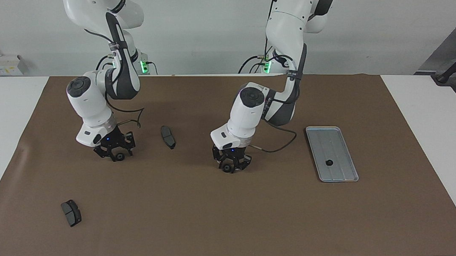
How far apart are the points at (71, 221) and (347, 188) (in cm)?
94.2
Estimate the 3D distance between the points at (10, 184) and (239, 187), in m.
0.799
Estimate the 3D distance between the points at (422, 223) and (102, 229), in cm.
104.6
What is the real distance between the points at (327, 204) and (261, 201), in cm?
22.6
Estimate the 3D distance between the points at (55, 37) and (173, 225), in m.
1.580
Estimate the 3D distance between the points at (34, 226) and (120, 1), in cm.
86.2
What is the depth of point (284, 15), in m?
0.740
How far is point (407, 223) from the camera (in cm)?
86.0
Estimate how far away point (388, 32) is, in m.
1.845
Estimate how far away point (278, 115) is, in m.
0.769
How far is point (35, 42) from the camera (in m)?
1.766
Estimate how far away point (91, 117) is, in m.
0.757
